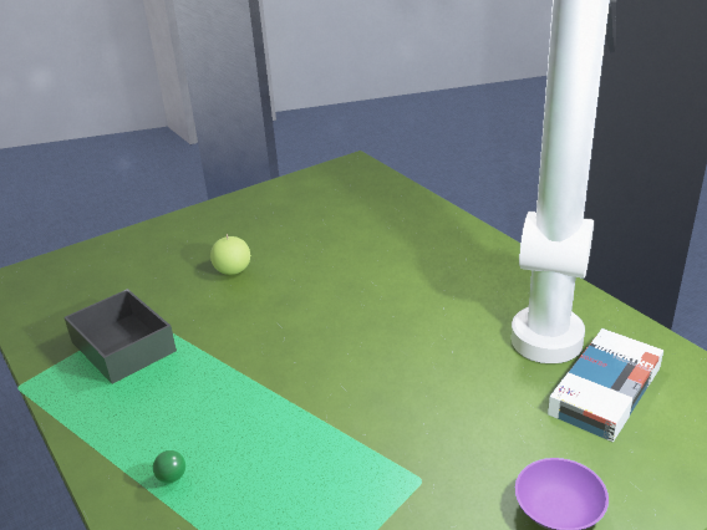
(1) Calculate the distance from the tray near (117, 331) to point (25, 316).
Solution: ~6.9 inches
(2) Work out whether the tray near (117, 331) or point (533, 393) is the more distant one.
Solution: the tray near (117, 331)
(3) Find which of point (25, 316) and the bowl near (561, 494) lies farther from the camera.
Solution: point (25, 316)
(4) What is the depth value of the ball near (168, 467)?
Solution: ~37.6 inches
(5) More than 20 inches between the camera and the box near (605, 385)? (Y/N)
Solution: Y
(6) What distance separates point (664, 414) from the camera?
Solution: ~40.3 inches
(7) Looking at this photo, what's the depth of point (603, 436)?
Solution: ~39.1 inches
